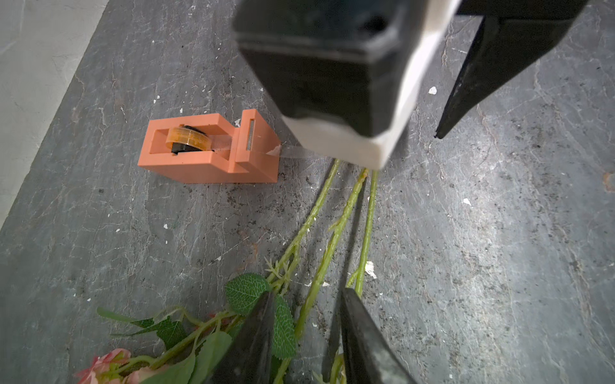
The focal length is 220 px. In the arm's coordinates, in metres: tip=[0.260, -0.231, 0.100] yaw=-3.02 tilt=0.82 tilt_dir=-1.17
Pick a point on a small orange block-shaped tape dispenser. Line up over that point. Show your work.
Small orange block-shaped tape dispenser: pixel (205, 165)
Spot straight below the gripper: (338, 283)
Offset right in the picture ~ -0.098 m
Offset up in the picture ~ 0.088 m
Picture right, in the arm's axes = (cos(yaw), sin(yaw)) = (cos(-3.02), sin(-3.02)) = (-0.993, -0.121)
Picture up, in the arm's axes = (-sin(yaw), cos(yaw)) = (0.121, -0.993)
Move = offset right * picture right + offset up * picture up = -0.098 * (-0.993, -0.121) + 0.088 * (0.121, -0.993) = (0.108, -0.076) m
Target = tip + move = (0.260, -0.231) + (0.108, -0.076) = (0.368, -0.307) m
Length of the move = sqrt(0.108**2 + (-0.076)**2) = 0.132 m
Lined up already (within 0.02 m)? 0.132 >= 0.02, so no
